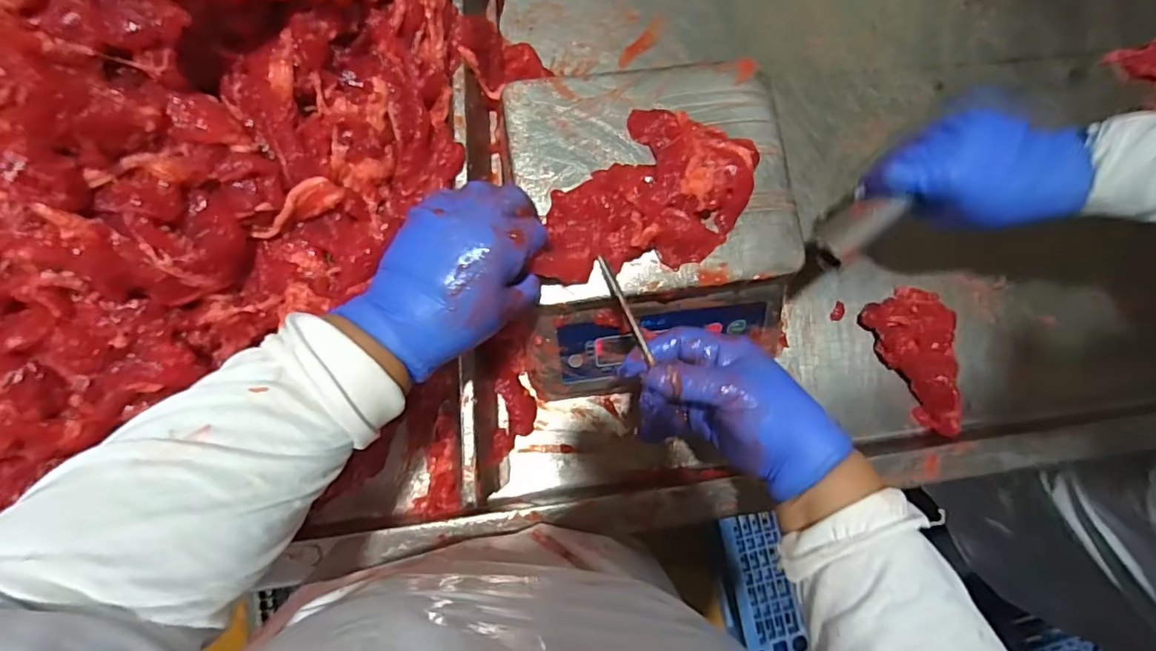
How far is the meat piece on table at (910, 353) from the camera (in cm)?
52.9
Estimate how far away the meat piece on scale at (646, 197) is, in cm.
41.2
